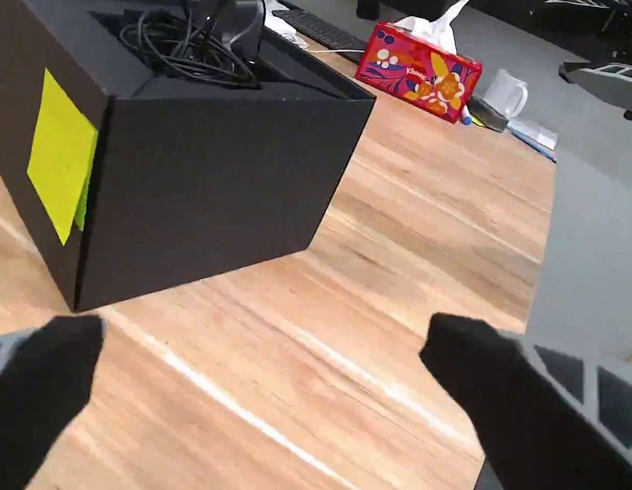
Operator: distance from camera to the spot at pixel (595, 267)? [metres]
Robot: approximately 1.430 m
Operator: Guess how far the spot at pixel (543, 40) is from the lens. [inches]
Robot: approximately 48.9 in
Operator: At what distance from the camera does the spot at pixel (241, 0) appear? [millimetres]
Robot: approximately 363 mm
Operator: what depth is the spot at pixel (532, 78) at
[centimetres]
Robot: approximately 129.3 cm
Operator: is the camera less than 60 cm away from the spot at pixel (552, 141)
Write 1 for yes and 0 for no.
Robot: 0
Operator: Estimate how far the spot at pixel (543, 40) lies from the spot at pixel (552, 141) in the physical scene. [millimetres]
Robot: approximately 269 mm
